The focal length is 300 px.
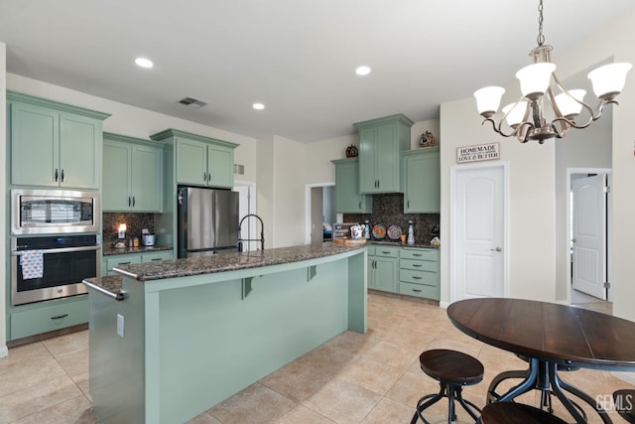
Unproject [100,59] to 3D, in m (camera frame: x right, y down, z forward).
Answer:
(-2.18, -1.53, 2.98)

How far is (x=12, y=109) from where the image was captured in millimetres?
2914

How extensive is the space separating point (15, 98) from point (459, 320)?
4.35 meters

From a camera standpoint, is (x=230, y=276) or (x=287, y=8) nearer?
(x=230, y=276)

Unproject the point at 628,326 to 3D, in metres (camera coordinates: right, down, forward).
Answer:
(1.74, 0.64, 1.66)

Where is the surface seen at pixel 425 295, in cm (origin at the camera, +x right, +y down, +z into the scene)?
(164, 127, 451)

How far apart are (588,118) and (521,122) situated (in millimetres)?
3251

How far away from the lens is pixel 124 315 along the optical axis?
1653 millimetres

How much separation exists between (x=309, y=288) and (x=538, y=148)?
3.28 metres

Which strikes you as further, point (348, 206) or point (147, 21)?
point (348, 206)

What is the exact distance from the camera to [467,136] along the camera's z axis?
4.09 m

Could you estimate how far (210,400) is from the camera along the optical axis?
205 centimetres

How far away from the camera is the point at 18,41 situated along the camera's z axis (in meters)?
2.70

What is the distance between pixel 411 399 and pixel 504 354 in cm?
133

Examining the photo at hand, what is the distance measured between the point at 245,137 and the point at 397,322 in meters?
4.31

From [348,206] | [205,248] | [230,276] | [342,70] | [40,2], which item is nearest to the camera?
[230,276]

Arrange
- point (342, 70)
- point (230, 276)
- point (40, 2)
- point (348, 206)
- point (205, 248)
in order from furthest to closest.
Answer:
point (348, 206), point (205, 248), point (342, 70), point (40, 2), point (230, 276)

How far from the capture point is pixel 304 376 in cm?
247

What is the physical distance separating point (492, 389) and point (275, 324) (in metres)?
1.65

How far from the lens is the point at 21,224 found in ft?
9.69

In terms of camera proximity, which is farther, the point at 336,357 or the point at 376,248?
the point at 376,248

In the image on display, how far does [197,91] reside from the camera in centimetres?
379

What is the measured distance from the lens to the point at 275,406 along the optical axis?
2080mm
